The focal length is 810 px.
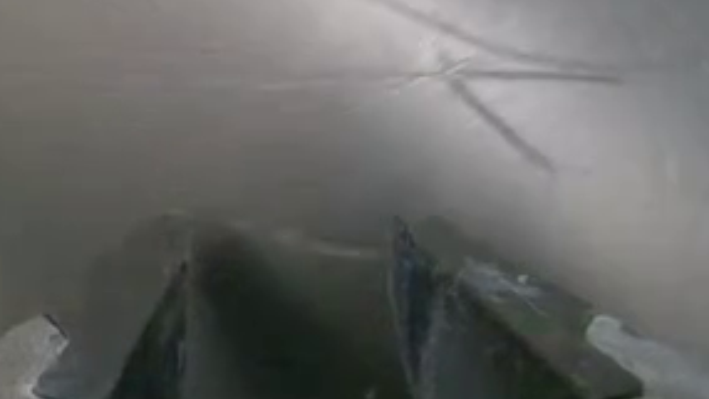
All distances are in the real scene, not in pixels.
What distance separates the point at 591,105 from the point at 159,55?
0.063m

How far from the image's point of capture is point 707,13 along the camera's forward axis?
0.394 ft

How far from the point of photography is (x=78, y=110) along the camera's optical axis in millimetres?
121

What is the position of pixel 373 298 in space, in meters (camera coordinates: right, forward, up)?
(0.002, 0.120, -0.014)

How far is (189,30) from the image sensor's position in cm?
12.1

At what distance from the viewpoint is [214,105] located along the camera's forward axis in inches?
4.76

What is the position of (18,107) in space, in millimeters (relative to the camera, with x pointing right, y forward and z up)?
(-54, 121, 14)

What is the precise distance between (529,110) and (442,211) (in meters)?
0.019

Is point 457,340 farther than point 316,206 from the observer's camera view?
No

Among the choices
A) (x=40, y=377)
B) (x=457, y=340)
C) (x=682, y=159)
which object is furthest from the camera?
(x=682, y=159)

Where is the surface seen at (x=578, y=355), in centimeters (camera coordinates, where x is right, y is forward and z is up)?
(1.8, 7.3, -1.3)

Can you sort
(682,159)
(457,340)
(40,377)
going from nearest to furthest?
(40,377)
(457,340)
(682,159)

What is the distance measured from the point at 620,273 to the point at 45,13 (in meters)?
0.094

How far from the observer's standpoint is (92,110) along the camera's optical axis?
12.1 cm

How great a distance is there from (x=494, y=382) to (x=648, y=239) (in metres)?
0.048

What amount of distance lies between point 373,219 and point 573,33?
3.9cm

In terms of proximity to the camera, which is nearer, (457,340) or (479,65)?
(457,340)

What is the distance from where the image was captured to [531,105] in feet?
0.394

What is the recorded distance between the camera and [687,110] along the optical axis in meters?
0.120

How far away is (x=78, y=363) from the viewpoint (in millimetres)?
65

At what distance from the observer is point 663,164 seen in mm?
120

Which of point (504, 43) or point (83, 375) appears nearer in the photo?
point (83, 375)

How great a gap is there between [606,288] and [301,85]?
0.051m
